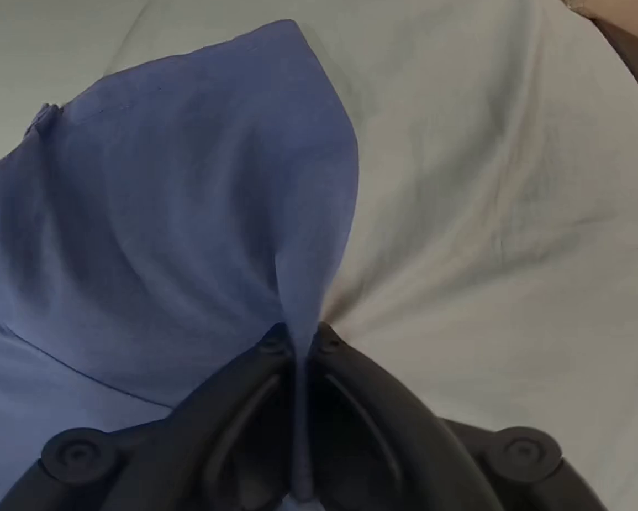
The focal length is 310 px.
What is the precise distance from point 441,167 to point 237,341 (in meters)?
0.11

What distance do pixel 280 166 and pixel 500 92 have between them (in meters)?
0.14

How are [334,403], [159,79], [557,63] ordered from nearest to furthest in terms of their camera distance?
[334,403]
[159,79]
[557,63]

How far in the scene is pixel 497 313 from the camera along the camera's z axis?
12.3 centimetres

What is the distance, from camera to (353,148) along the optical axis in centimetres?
12.8

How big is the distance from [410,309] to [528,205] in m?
0.08

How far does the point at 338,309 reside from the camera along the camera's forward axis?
0.12 meters

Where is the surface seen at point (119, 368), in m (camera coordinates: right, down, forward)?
(-0.081, 0.051, 0.110)

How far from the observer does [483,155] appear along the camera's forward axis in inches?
5.33

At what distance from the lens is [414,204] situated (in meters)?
0.13

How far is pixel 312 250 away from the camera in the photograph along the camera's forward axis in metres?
0.12

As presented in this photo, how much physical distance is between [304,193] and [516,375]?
124mm

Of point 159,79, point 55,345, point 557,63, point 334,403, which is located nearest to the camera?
point 334,403

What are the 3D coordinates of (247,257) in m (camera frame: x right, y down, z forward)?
(-0.027, 0.001, 0.116)

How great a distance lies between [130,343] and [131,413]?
0.03 meters

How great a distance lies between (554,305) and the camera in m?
0.13

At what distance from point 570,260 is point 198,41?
23.5 cm

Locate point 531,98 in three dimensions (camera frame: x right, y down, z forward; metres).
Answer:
(0.133, -0.088, 0.147)

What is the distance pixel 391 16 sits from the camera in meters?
0.15

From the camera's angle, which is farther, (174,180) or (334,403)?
(174,180)

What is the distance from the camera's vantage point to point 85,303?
0.11 m

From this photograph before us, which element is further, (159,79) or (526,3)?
(526,3)

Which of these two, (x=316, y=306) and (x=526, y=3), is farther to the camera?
(x=526, y=3)
